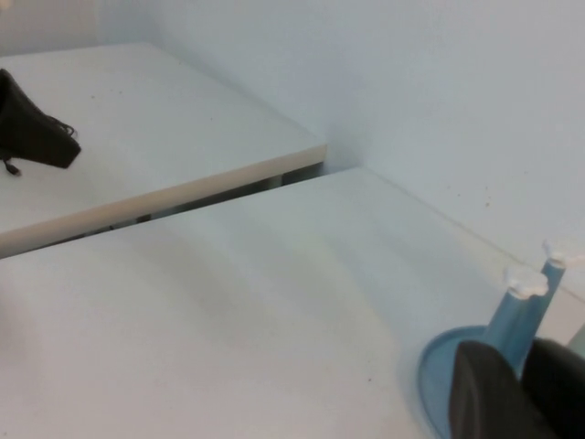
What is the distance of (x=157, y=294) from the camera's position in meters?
0.53

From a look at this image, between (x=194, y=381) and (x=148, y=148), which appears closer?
(x=194, y=381)

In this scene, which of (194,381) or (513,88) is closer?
(194,381)

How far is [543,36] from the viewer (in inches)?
22.13

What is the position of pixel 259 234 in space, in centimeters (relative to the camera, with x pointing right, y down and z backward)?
(-2.9, 0.9, -62.6)

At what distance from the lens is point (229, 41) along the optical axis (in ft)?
3.09

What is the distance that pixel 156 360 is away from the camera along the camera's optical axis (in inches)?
18.25

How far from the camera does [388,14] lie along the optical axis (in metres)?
0.69

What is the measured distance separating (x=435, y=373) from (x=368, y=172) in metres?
0.36

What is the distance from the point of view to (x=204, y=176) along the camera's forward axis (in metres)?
0.71

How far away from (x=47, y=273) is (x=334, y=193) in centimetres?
35.7

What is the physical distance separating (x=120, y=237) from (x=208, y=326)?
0.528 feet

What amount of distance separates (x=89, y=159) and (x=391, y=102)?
1.306 ft

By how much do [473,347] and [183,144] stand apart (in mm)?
704

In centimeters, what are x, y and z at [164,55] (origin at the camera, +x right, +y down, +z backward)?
(-22.5, -32.1, -103.8)

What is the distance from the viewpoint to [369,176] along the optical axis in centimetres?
76.6

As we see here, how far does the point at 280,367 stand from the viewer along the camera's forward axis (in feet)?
1.56

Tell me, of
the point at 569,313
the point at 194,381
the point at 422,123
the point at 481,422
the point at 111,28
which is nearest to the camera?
the point at 481,422

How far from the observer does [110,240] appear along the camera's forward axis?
586mm

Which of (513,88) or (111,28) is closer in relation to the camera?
(513,88)

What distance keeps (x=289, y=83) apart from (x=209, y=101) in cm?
13.7

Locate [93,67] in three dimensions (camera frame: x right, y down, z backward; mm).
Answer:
(-325, -270, -942)

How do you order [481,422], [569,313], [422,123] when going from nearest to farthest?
[481,422] < [569,313] < [422,123]
